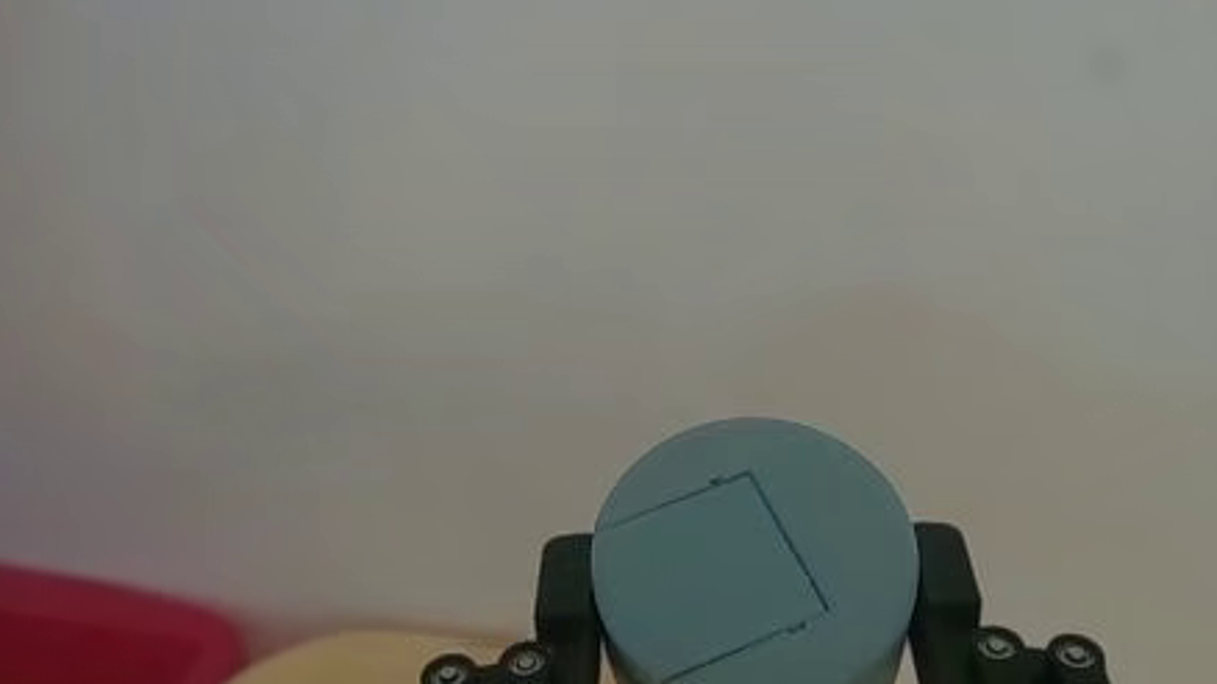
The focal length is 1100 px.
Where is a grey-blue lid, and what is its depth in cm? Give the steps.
Location: (748, 596)
Opposite edges: (594, 550), (907, 629)
Span in pixels = √((907 − 594)² + (629 − 550)²) = 323 px
True span ≈ 4.7 cm
Depth = focal length × true span ÷ span in pixels = 1100 × 4.7 ÷ 323 = 16.0 cm
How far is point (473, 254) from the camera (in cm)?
27.6
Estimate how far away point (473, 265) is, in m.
0.278
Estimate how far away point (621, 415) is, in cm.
30.0
